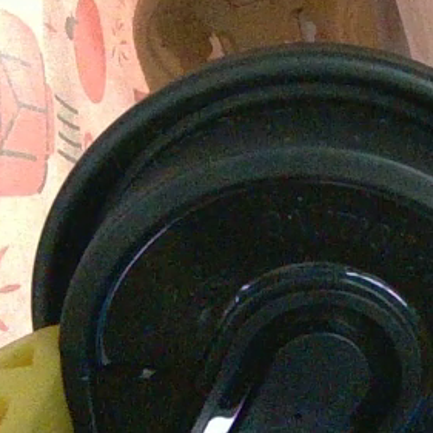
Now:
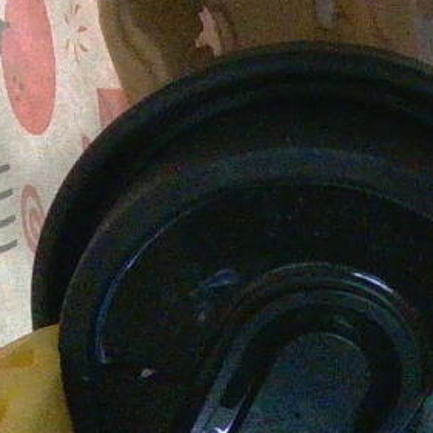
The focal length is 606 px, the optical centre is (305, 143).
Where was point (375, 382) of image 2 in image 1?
moved
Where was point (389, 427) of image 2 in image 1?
moved
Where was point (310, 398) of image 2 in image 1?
moved
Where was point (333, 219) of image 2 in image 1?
moved
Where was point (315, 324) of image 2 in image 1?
moved
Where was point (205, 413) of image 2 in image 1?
moved
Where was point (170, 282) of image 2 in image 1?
moved
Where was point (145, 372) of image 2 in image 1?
moved
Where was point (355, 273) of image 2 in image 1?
moved
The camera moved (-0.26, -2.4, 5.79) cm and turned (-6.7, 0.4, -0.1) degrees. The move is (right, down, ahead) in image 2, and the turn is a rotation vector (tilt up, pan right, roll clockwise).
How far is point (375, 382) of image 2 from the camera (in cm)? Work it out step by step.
In image 1: it moved, so can't triangulate
Estimated depth ≈ 7.6 cm
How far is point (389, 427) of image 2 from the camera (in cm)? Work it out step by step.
In image 1: it moved, so can't triangulate
Estimated depth ≈ 7.8 cm
